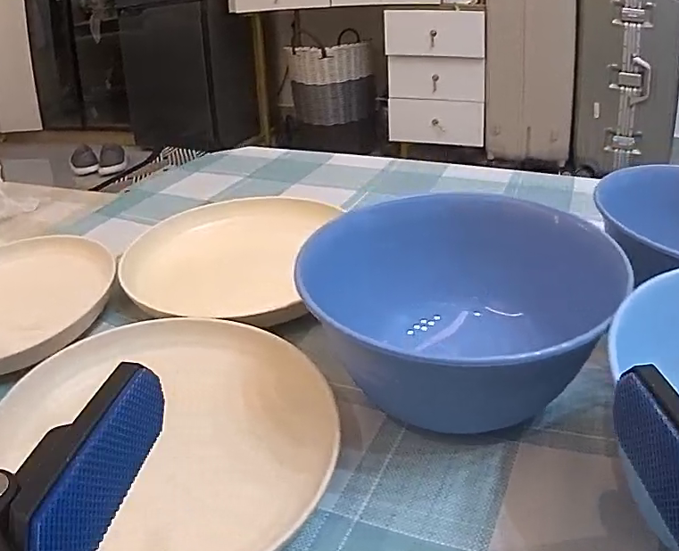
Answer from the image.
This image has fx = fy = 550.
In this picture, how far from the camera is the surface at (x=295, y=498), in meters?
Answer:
Its depth is about 0.235 m.
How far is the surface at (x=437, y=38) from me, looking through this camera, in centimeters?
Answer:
I'd estimate 175.5 cm.
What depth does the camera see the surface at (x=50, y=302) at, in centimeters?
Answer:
About 40.7 cm.
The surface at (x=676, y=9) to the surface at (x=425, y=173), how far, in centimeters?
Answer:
About 140.8 cm.
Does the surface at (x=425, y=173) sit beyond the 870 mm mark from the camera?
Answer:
no
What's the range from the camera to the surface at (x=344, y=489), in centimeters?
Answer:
Maybe 25.3 cm.
